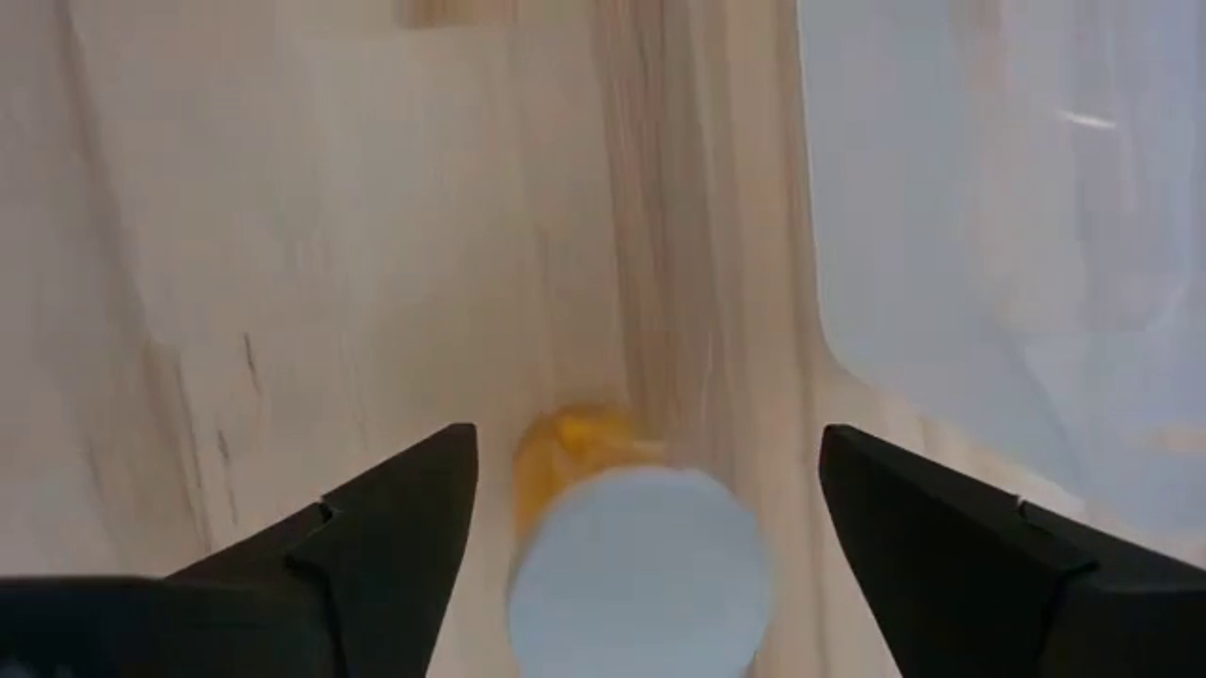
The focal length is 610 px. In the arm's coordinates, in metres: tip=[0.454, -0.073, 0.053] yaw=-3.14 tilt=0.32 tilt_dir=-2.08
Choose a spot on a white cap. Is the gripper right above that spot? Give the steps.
White cap: pixel (641, 564)
Where the gripper would land: (657, 446)
Error right in the picture: about -0.010 m
Error up in the picture: about -0.009 m
Picture right, in the arm's axes = (cos(yaw), sin(yaw)) = (cos(-3.14), sin(-3.14)) = (-1.000, -0.002)
Picture up, in the arm's axes = (-sin(yaw), cos(yaw)) = (0.002, -1.000)
Move = error right * picture right + error up * picture up = -0.010 * (-1.000, -0.002) + (-0.009) * (0.002, -1.000) = (0.010, 0.009) m
New position = tip + move = (0.454, -0.073) + (0.010, 0.009) = (0.464, -0.064) m
Length of the move = sqrt(0.010^2 + 0.009^2) = 0.013 m
Lined up (within 0.02 m)? 0.013 < 0.02, so yes
